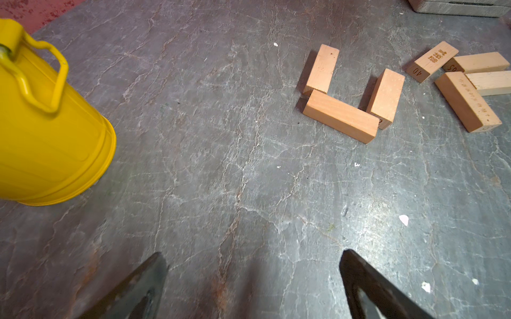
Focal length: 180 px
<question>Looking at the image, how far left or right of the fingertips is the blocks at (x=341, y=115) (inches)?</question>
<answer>Right: 3.7 in</answer>
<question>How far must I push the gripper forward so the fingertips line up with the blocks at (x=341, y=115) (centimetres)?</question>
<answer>12.7 cm</answer>
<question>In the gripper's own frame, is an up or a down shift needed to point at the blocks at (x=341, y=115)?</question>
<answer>Up</answer>
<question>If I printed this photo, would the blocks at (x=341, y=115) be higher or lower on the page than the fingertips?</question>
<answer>Higher</answer>
